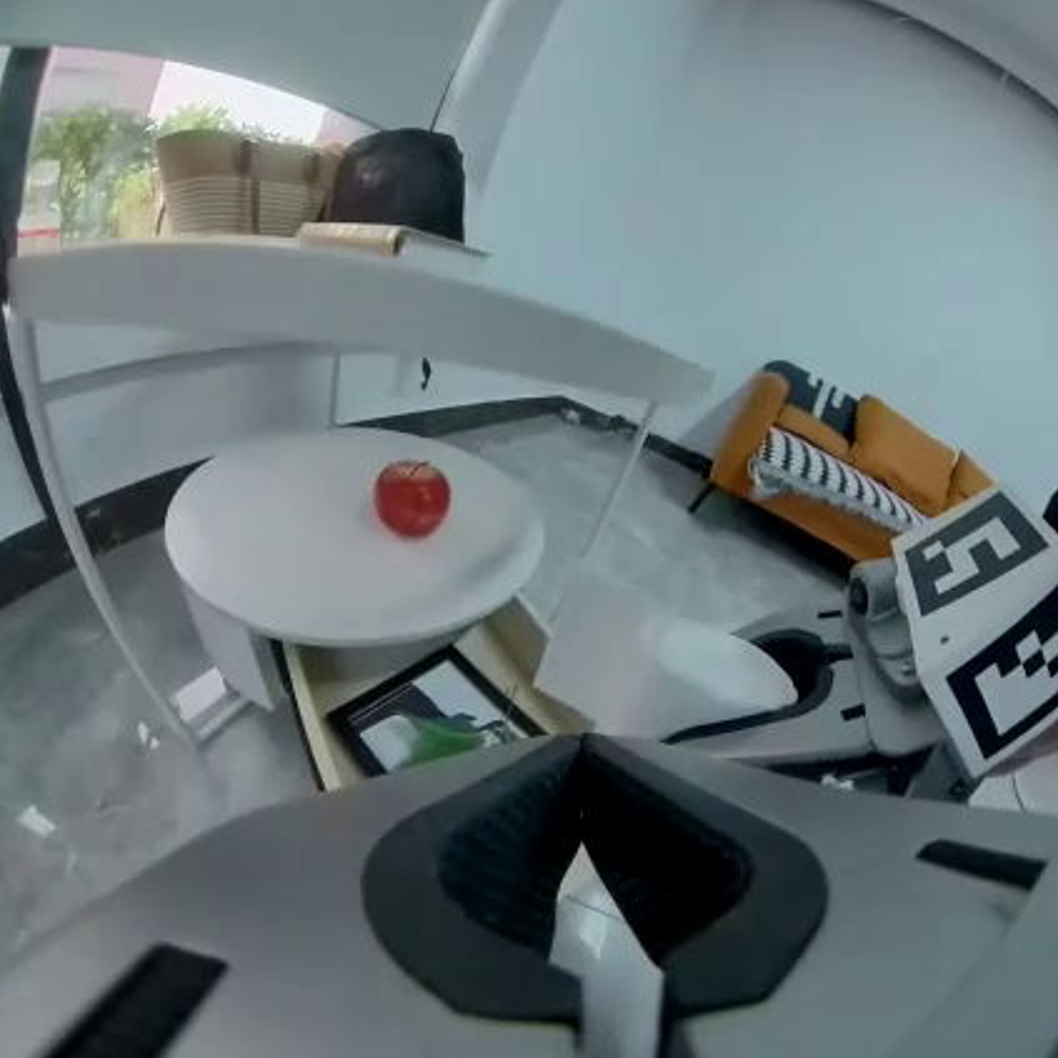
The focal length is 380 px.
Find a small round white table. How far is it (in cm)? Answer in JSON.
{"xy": [278, 566], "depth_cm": 29.4}
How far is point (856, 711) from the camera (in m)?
0.13
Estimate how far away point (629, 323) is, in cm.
170.4
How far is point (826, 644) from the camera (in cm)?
17.4
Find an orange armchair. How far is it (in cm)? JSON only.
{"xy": [844, 453], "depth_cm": 139.4}
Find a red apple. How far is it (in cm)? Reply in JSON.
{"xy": [416, 496], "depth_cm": 36.2}
